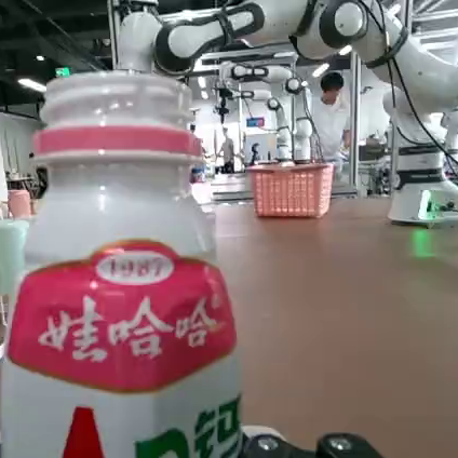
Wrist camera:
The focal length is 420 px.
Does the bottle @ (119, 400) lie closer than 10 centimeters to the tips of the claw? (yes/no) Yes.
